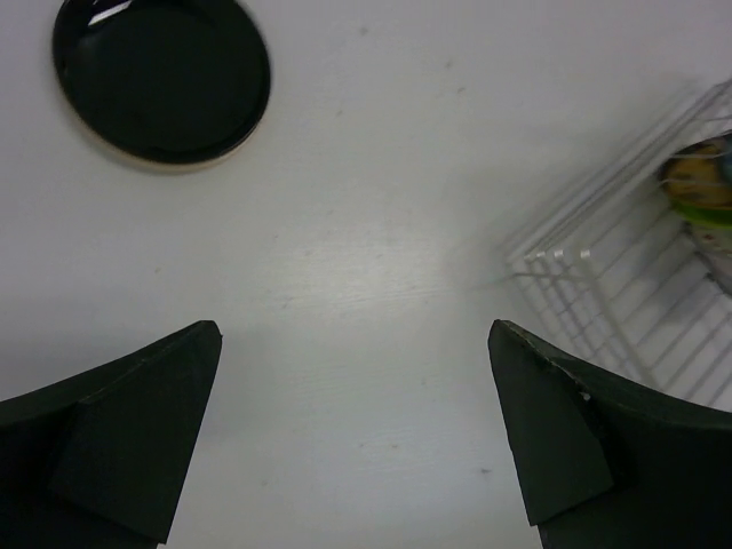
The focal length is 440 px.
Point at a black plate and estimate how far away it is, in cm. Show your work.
Position in the image: (161, 78)
Edges: (60, 84), (270, 84)
Apparent size = 270 - 60 = 210 px
Physical size ≈ 14.3 cm
Distance from the camera = focal length * physical size / apparent size = 440 * 14.3 / 210 = 30.0 cm
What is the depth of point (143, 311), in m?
0.33
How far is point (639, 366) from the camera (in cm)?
47.4
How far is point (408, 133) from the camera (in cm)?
40.3
